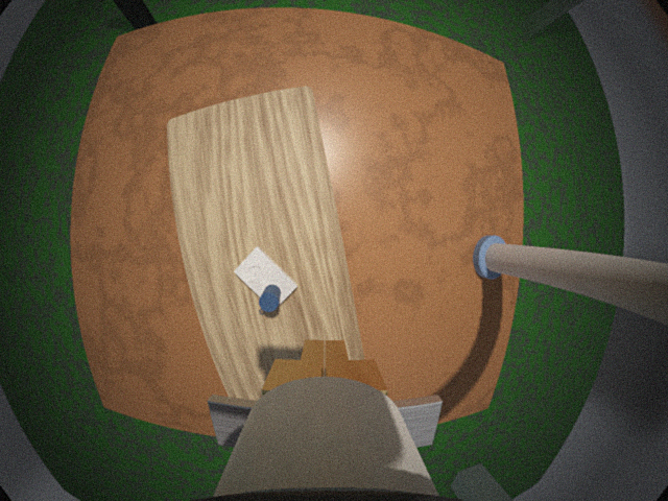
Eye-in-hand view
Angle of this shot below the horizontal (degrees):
81
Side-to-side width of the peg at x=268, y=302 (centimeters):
2.8
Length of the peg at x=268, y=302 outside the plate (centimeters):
5.6
